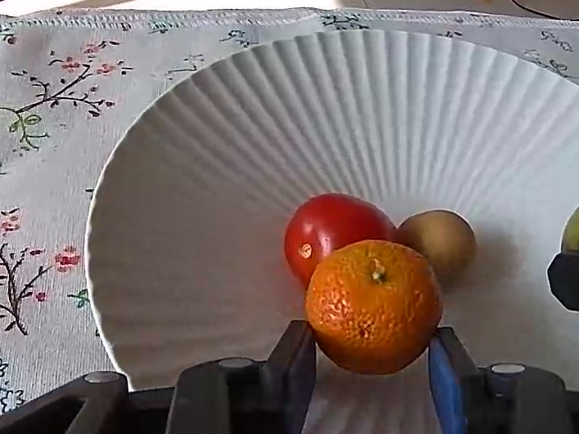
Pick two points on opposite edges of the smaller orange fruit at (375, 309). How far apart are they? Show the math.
Actual size ≈ 3.4 cm
Opposite edges: (349, 246), (401, 369)
Size in the image = √((401 − 349)² + (369 − 246)²) = 134 px
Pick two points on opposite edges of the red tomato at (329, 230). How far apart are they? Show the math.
Actual size ≈ 3.2 cm
Opposite edges: (284, 254), (375, 206)
Size in the image = √((375 − 284)² + (254 − 206)²) = 103 px
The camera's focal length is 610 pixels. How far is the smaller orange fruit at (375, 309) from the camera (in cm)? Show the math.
Distance = focal length × actual size ÷ size in the image = 610 × 3.4 ÷ 134 = 15.5 cm
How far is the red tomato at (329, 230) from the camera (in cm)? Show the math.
Distance = focal length × actual size ÷ size in the image = 610 × 3.2 ÷ 103 = 19.0 cm
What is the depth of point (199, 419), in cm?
8.3
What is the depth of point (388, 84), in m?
0.25
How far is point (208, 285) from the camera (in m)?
0.18
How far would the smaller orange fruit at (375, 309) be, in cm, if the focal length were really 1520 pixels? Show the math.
Distance = focal length × actual size ÷ size in the image = 1520 × 3.4 ÷ 134 = 38.6 cm
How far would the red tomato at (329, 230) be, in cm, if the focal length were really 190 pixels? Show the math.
Distance = focal length × actual size ÷ size in the image = 190 × 3.2 ÷ 103 = 5.9 cm
